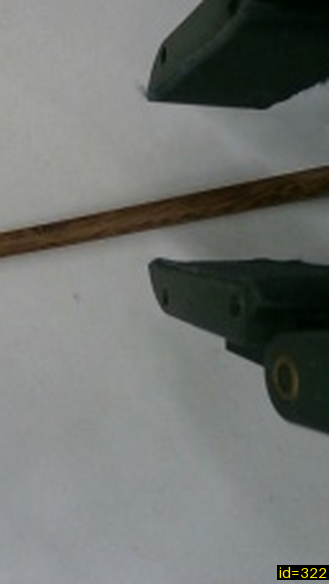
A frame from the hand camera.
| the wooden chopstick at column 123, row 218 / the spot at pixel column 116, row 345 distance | 2.9 cm |
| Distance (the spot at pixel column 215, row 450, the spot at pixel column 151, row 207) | 5.6 cm |
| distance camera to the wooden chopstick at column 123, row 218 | 12.8 cm |
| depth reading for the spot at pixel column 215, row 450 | 12.7 cm |
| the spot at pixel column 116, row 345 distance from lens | 12.9 cm |
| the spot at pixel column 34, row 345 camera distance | 13.2 cm |
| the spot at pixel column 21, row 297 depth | 13.2 cm |
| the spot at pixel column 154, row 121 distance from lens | 12.6 cm |
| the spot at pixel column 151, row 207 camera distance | 12.7 cm |
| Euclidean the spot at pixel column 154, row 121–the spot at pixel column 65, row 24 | 3.4 cm |
